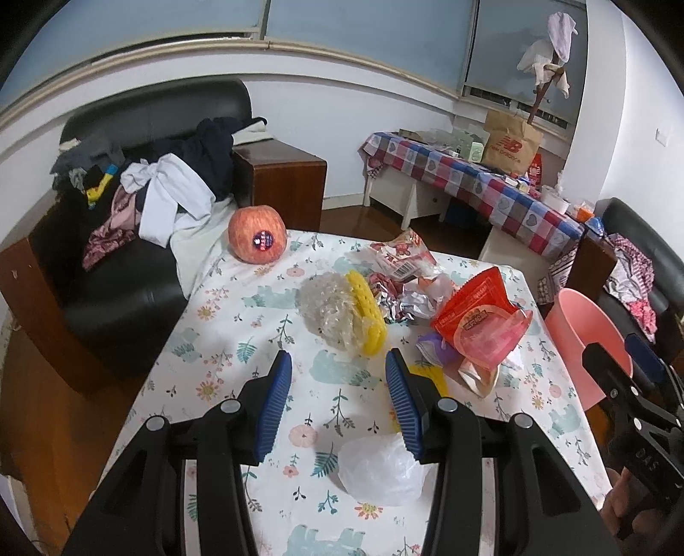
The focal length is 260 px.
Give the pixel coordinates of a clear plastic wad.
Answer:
(326,308)

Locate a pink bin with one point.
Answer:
[586, 337]

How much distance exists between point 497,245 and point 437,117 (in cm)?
121.2

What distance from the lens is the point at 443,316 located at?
0.261 meters

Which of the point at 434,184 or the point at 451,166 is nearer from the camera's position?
the point at 451,166

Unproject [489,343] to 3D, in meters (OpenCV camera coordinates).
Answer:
(0.143, 0.051, 0.220)

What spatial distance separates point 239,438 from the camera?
66 mm

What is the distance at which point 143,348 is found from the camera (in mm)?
500

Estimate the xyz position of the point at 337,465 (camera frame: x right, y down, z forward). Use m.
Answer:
(-0.002, 0.136, 0.173)

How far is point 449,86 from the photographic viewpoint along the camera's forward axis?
4.676ft

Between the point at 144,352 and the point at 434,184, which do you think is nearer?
the point at 144,352

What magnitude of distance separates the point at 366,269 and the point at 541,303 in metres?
1.006

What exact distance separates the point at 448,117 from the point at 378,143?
846 mm

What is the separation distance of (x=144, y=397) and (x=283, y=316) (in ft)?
0.566

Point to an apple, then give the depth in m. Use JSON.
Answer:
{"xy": [256, 233], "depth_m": 0.306}

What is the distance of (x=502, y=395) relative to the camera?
9.34 inches

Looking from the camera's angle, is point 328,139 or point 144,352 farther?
point 328,139

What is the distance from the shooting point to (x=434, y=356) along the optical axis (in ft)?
0.829

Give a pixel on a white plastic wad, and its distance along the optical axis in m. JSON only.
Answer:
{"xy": [380, 468], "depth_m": 0.133}

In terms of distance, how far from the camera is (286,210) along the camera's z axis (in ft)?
1.915

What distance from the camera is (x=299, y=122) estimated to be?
116.4cm

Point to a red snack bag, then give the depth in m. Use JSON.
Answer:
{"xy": [478, 319], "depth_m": 0.242}
